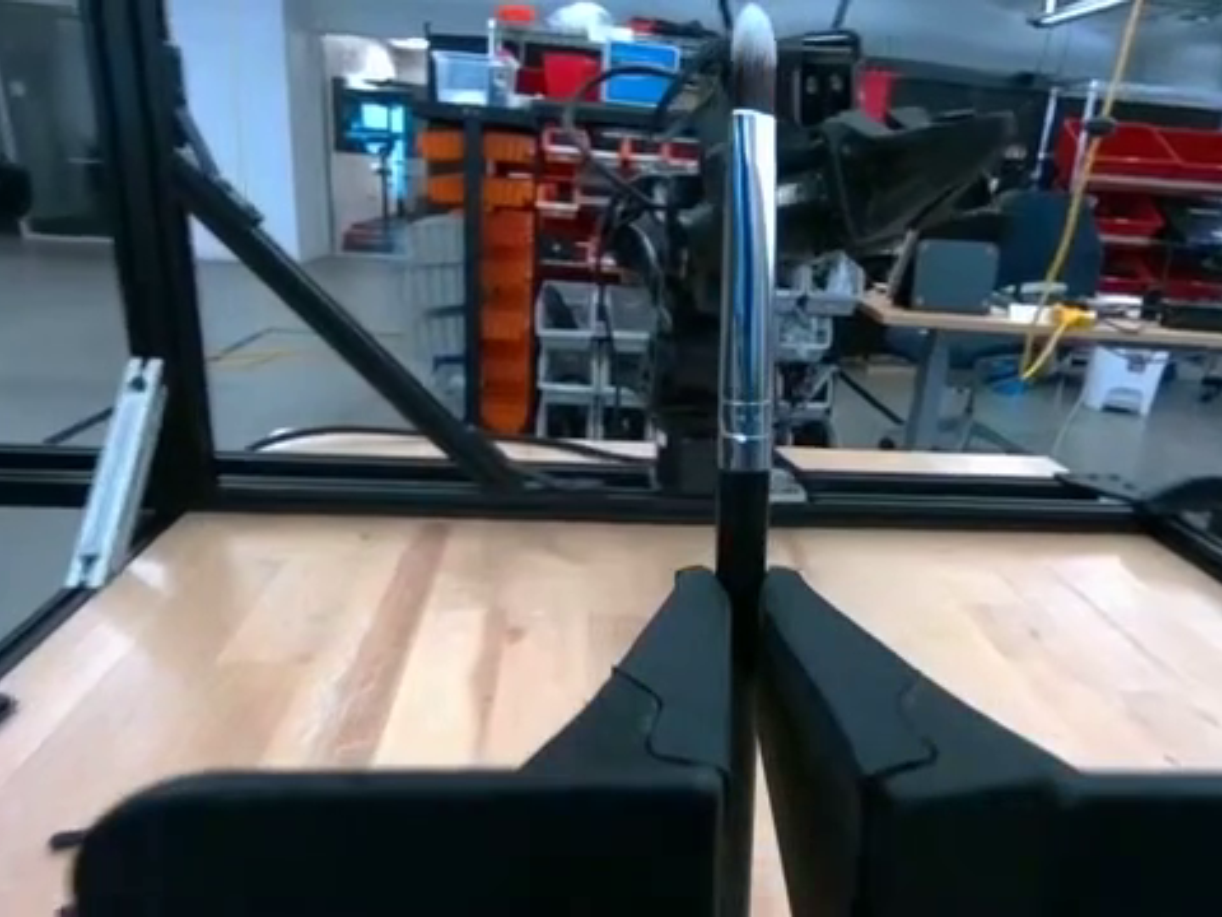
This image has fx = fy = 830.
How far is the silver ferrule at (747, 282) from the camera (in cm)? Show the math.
Real size ≈ 4.3 cm
Opposite edges: (745, 470), (750, 111)
Size in the image = √((750 - 745)² + (470 - 111)²) = 359 px
Depth = focal length · real size / size in the image = 830 · 4.3 / 359 = 9.9 cm
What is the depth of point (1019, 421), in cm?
363.1
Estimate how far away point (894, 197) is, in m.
0.385
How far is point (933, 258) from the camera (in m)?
2.134
